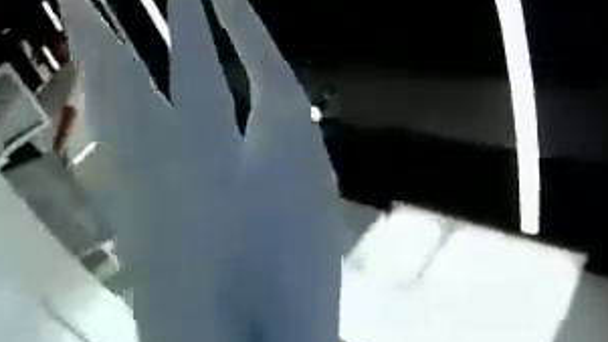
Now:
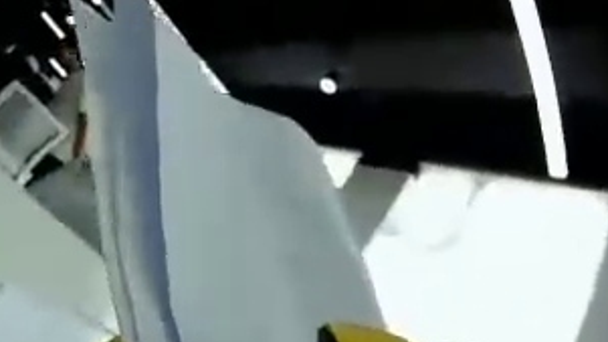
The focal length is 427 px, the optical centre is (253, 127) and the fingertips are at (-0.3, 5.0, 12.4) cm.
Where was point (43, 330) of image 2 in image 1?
[12, 323]
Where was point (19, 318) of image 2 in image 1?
out of view
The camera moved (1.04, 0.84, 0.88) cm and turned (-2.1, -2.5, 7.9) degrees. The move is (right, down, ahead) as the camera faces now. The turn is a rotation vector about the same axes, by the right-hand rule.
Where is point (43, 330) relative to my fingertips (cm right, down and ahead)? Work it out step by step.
Same point in image 1: (12, 323)
Lens distortion: too large to triangulate
Depth ≈ 28.5 cm
Right of the camera ≈ -16.9 cm
Down from the camera ≈ 16.4 cm
Offset = (right, down, depth) − fingertips = (-16.9, 16.4, 28.5) − (-0.3, 5.0, 12.4) = (-16.6, 11.4, 16.1) cm
Between the fingers? no
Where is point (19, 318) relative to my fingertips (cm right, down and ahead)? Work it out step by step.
Same point in image 1: out of view, so can't triangulate
Depth ≈ 26.8 cm
Right of the camera ≈ -18.0 cm
Down from the camera ≈ 14.7 cm
Offset = (right, down, depth) − fingertips = (-18.0, 14.7, 26.8) − (-0.3, 5.0, 12.4) = (-17.7, 9.7, 14.4) cm
Between the fingers? no
